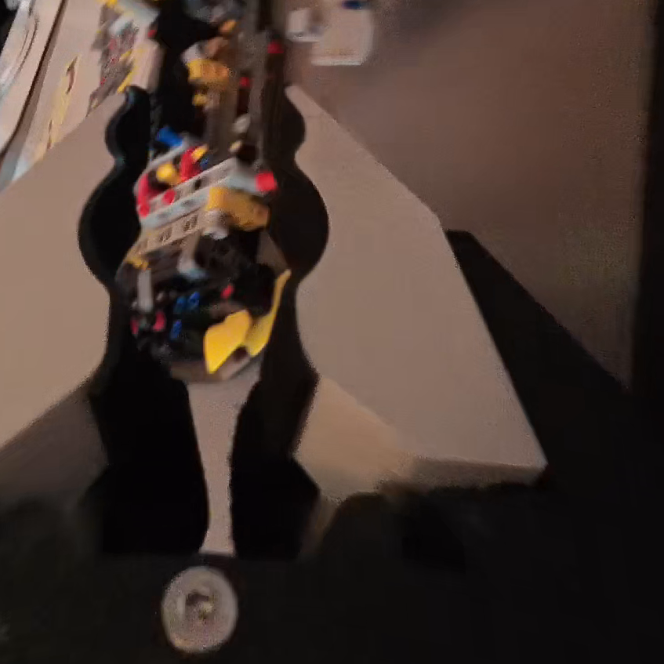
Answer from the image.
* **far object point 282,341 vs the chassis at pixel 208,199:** chassis at pixel 208,199
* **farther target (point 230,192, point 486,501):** point 230,192
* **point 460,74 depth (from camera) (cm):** 17.4
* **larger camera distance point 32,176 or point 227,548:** point 227,548
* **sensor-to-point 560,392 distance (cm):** 8.2
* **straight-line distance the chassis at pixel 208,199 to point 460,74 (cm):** 8.8
